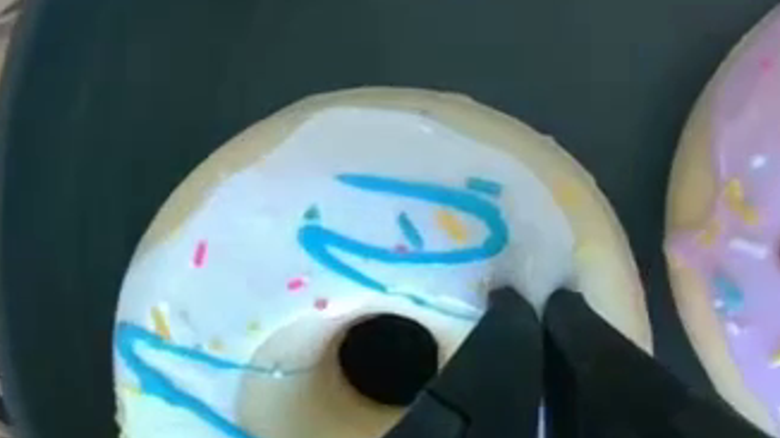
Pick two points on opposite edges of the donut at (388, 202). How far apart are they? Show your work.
Real size ≈ 7.4 cm
Opposite edges: (116, 377), (587, 175)
Size in the image = sqrt((587 - 116)^2 + (377 - 175)^2) = 512 px
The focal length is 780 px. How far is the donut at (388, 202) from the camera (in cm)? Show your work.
Depth = focal length * real size / size in the image = 780 * 7.4 / 512 = 11.3 cm
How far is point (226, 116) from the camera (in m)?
0.130
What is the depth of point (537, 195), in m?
0.109
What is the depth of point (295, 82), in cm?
13.1
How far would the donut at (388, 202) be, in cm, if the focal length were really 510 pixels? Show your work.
Depth = focal length * real size / size in the image = 510 * 7.4 / 512 = 7.4 cm
